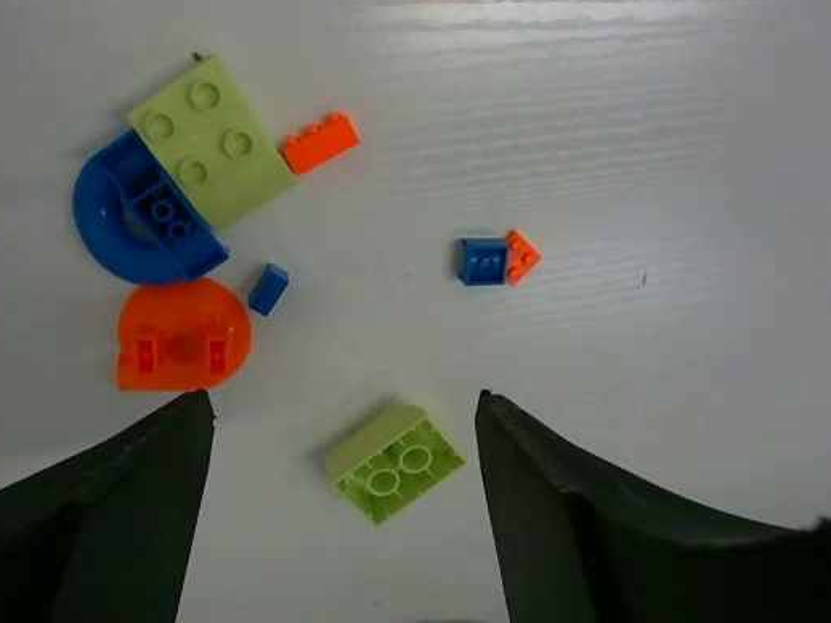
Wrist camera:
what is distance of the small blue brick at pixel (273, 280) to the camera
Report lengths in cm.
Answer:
22.0 centimeters
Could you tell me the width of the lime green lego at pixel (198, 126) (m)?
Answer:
0.031 meters
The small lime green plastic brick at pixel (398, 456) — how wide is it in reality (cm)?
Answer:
4.4 centimeters
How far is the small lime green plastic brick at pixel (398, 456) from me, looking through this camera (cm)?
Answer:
24.6 centimeters
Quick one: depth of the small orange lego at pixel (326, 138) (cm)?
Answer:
20.5 centimeters
